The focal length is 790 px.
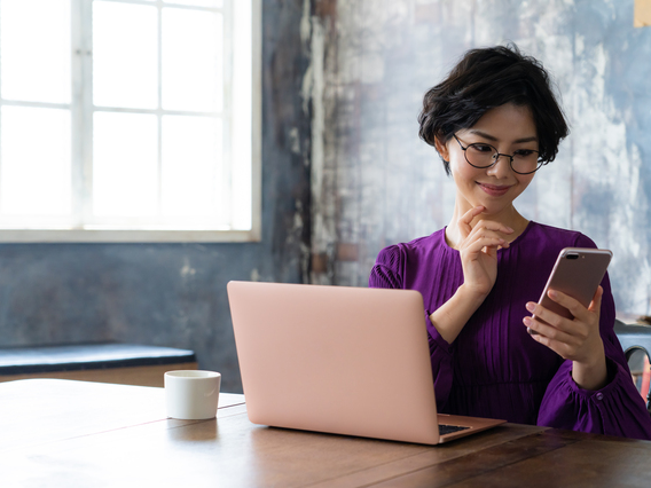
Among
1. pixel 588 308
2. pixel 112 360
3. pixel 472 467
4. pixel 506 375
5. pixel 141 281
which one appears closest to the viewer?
pixel 472 467

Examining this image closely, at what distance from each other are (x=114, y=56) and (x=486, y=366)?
278cm

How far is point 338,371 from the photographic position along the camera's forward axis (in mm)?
1234

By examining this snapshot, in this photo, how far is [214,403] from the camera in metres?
1.44

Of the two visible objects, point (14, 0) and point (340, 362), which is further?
point (14, 0)

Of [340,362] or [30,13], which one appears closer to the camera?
[340,362]

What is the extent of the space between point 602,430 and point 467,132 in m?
0.65

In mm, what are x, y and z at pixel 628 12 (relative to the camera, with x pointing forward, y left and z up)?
(3070, -1187, 909)

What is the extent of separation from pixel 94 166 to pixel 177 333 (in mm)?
898

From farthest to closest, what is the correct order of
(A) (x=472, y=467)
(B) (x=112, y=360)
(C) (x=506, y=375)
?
(B) (x=112, y=360)
(C) (x=506, y=375)
(A) (x=472, y=467)

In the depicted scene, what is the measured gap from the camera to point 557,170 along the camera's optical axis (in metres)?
3.33

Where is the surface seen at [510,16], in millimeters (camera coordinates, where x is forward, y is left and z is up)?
(3488, -821, 1009)

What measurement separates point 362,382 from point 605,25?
2.46m

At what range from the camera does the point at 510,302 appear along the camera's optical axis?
65.4 inches

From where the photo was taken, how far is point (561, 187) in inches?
131

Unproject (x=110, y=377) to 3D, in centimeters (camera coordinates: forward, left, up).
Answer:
(308, 83, -52)

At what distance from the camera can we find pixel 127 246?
3748 mm

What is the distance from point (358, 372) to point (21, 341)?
265 centimetres

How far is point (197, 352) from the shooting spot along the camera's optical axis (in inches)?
156

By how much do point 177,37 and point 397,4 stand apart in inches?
43.9

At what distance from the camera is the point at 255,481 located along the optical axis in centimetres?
103

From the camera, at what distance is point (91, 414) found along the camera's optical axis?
148 cm

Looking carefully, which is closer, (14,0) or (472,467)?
(472,467)
